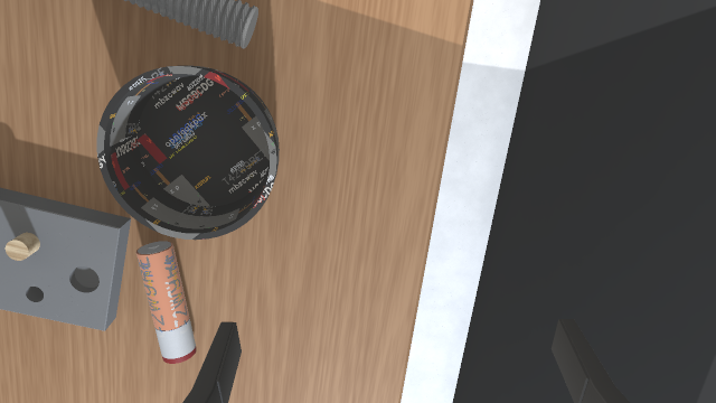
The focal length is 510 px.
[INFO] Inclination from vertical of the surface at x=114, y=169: 2 deg
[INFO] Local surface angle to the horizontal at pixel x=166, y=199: 81 deg
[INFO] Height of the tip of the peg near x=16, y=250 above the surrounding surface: 1.0 cm
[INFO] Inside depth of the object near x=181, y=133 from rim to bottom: 3.1 cm
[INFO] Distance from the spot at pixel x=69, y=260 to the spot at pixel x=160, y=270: 4.6 cm
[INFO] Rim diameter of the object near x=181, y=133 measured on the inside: 7.1 cm
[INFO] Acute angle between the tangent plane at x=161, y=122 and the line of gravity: 90 deg
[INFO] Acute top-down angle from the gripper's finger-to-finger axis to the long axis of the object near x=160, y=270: 85 deg
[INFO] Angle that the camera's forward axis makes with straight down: 18 deg
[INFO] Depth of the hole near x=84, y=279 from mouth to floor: 0.6 cm
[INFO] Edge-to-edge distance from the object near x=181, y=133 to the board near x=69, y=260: 2.4 cm
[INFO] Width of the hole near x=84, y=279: 1.5 cm
